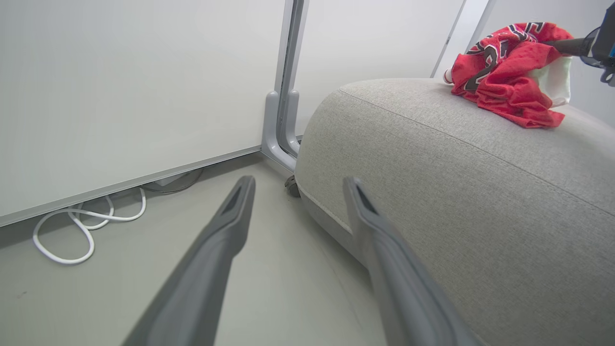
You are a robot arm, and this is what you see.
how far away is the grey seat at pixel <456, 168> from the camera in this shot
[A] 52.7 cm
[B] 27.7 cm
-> [B]
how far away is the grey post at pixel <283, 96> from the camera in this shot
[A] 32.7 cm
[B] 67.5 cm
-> [B]
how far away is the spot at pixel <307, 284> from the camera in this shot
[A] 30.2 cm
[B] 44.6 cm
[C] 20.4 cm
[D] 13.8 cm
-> [B]
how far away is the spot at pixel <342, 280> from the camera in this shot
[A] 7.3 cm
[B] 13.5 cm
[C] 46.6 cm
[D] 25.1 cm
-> [C]
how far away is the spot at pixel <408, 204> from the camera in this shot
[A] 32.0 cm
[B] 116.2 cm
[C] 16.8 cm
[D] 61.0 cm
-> [A]
